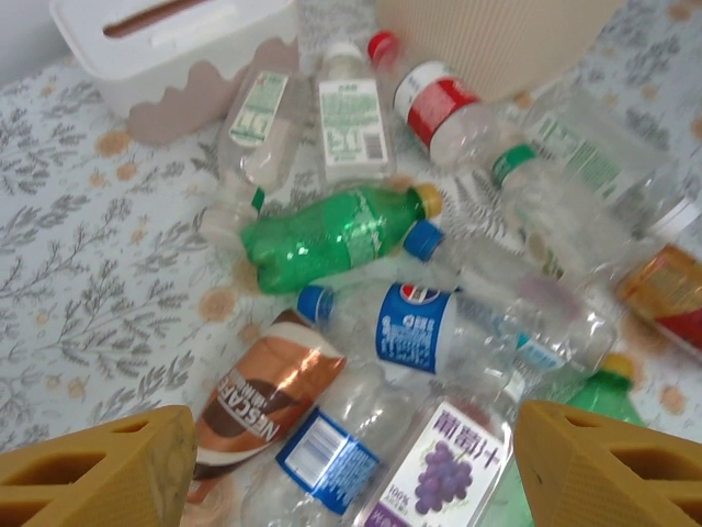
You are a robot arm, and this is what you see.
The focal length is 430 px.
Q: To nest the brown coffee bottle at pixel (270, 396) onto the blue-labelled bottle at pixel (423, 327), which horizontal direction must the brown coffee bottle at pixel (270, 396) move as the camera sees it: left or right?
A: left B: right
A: B
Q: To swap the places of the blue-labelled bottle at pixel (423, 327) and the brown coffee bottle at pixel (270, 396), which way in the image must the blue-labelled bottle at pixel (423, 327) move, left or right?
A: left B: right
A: A
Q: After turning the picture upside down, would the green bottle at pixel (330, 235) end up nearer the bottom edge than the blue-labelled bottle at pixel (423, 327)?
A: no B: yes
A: B
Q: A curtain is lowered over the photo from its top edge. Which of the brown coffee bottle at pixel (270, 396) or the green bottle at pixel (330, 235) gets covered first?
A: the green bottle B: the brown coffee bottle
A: A
